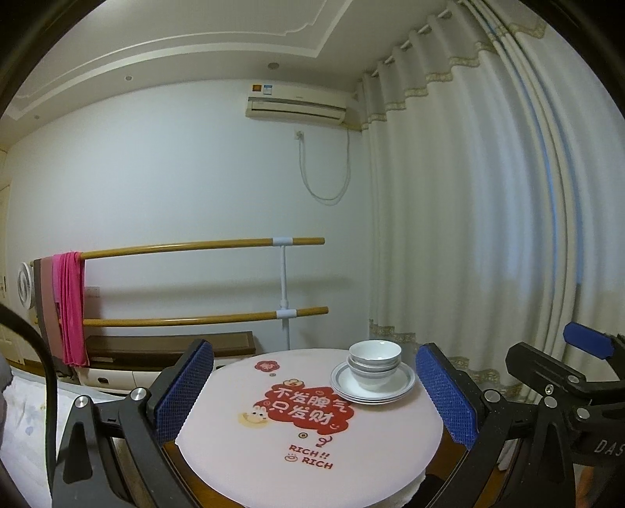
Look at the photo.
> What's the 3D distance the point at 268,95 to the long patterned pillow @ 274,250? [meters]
There isn't a long patterned pillow in this view.
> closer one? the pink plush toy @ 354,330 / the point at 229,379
I don't see a pink plush toy.
